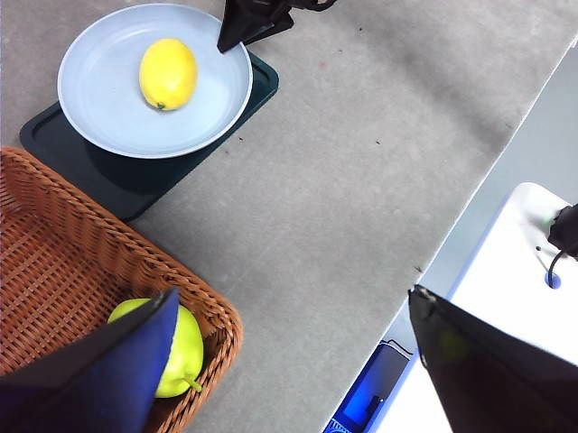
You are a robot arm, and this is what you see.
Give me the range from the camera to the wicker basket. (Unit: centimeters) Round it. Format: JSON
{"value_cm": 38}
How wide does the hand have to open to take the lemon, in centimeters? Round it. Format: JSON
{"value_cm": 6}
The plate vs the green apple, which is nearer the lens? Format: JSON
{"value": "green apple"}
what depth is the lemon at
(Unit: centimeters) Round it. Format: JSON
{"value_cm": 43}
